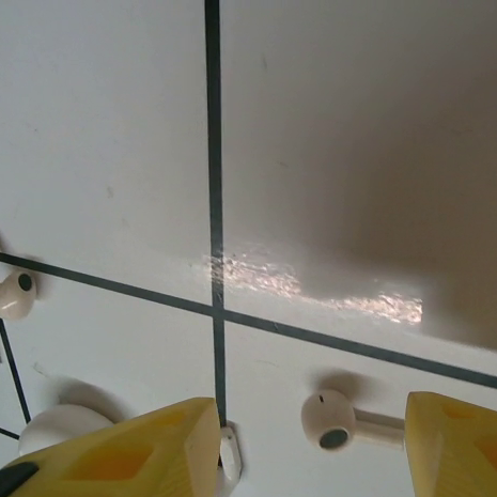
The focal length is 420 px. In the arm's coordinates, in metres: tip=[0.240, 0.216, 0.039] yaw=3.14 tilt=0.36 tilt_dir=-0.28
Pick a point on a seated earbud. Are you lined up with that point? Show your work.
Seated earbud: at (330, 424)
Going straight down, the gripper lands at: (344, 348)
Error right in the picture ≈ -0.002 m
Error up in the picture ≈ -0.020 m
Picture right, in the arm's axes = (cos(yaw), sin(yaw)) = (cos(3.14), sin(3.14)) = (-1.000, 0.002)
Picture up, in the arm's axes = (-sin(yaw), cos(yaw)) = (-0.002, -1.000)
Move = error right * picture right + error up * picture up = -0.002 * (-1.000, 0.002) + (-0.020) * (-0.002, -1.000) = (0.002, 0.020) m
Goal = tip + move = (0.240, 0.216) + (0.002, 0.020) = (0.242, 0.236) m
Distance to move = sqrt(0.002^2 + 0.020^2) = 0.02010 m
Lined up (within 0.02 m)? 0.02010 >= 0.02, so no
